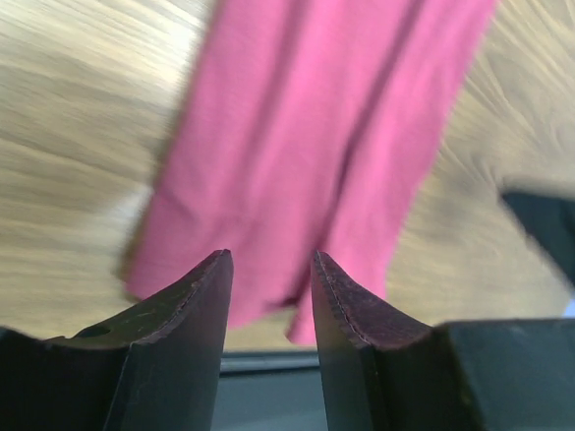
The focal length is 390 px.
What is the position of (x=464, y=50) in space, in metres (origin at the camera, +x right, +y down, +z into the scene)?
(0.122, -0.114, 0.264)

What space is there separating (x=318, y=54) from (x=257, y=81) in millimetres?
39

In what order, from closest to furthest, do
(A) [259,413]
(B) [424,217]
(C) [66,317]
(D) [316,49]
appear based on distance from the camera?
(C) [66,317] < (D) [316,49] < (A) [259,413] < (B) [424,217]

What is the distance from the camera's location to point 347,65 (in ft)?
0.705

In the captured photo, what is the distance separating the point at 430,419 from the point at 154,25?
16.7cm

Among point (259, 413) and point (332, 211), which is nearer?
point (332, 211)

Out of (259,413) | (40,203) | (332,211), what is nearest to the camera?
(40,203)

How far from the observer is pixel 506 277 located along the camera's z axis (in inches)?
17.73

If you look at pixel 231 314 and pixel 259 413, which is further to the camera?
pixel 259 413

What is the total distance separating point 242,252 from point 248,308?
0.036 meters

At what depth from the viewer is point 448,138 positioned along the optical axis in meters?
0.291

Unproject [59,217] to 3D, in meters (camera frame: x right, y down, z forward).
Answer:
(-0.097, 0.001, 0.161)

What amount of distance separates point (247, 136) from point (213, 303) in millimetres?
108

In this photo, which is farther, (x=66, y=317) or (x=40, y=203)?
(x=66, y=317)

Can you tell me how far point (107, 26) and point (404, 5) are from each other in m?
0.163

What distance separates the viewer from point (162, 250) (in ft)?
0.634

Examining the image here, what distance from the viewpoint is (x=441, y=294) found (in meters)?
0.376

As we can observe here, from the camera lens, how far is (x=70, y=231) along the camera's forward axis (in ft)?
0.544

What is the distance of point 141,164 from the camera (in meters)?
0.172

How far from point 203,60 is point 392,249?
19.7 centimetres

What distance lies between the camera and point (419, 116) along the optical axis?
0.865 feet

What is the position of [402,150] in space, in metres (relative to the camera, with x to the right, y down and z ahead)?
(0.079, -0.045, 0.266)

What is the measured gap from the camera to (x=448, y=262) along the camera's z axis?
360mm
